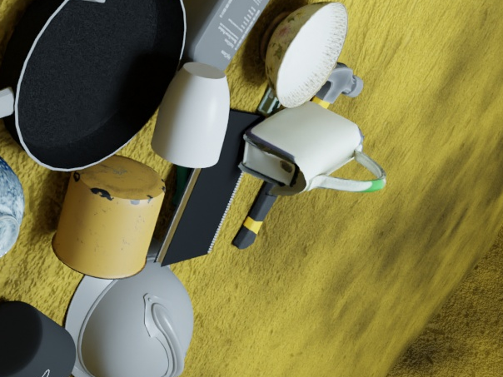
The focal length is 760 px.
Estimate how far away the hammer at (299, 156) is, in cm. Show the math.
Edges: (232, 242), (385, 175)
Actual size parallel to the image plane: about 25.3 cm
Size in the image = sqrt((385 - 232)^2 + (242 - 175)^2) = 167 px
Distance = focal length * actual size / size in the image = 760 * 25.3 / 167 = 115.1 cm
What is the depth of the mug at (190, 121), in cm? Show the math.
Edges: (205, 64), (183, 167)
Actual size parallel to the image plane: about 10.8 cm
Size in the image = sqrt((205 - 183)^2 + (167 - 64)^2) = 105 px
Distance = focal length * actual size / size in the image = 760 * 10.8 / 105 = 78.2 cm
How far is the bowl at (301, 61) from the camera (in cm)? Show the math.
Edges: (325, 2), (285, 107)
Actual size parallel to the image plane: about 14.2 cm
Size in the image = sqrt((325 - 285)^2 + (107 - 2)^2) = 112 px
Distance = focal length * actual size / size in the image = 760 * 14.2 / 112 = 96.4 cm
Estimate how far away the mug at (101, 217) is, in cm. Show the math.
Edges: (126, 156), (92, 277)
Actual size parallel to the image plane: about 13.0 cm
Size in the image = sqrt((126 - 92)^2 + (277 - 156)^2) = 126 px
Distance = focal length * actual size / size in the image = 760 * 13.0 / 126 = 78.4 cm
